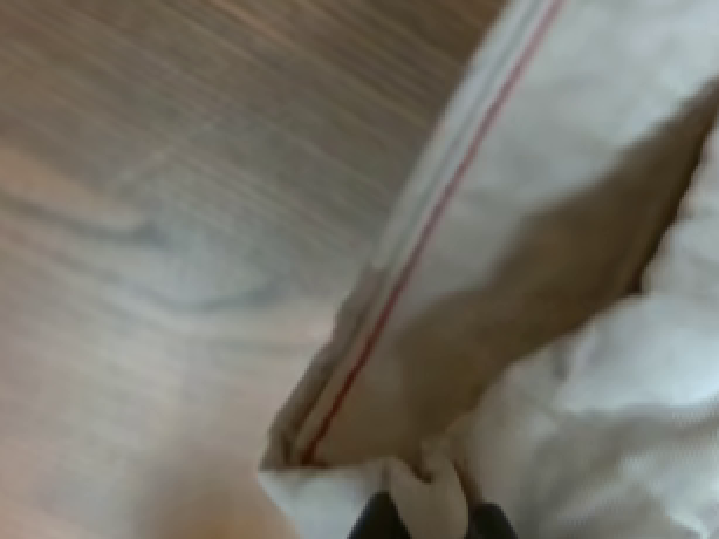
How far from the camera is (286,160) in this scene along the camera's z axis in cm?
20.8

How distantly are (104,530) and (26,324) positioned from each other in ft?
0.270

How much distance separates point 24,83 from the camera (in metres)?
0.204

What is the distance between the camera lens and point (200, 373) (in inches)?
9.51

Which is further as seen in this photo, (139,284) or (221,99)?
(139,284)

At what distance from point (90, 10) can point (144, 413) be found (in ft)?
0.400

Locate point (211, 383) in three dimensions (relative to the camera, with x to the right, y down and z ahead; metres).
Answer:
(-0.045, 0.035, 0.242)

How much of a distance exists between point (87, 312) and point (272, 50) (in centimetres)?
9.7

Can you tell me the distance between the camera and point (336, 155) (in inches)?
8.12

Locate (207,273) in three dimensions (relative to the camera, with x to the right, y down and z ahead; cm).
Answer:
(-4.3, 0.1, 22.5)

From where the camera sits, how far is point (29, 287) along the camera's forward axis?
0.232 metres

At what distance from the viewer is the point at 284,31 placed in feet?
0.634

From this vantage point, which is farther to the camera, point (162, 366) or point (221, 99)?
point (162, 366)

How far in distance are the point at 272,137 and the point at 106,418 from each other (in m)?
0.110

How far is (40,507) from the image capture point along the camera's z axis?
27.0cm

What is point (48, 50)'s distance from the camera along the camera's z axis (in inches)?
7.87

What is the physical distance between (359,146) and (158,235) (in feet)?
0.206

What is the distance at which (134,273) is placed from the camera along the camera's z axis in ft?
0.746

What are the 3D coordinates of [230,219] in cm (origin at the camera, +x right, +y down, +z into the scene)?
(-3.5, -1.4, 21.7)

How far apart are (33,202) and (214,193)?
0.164 ft
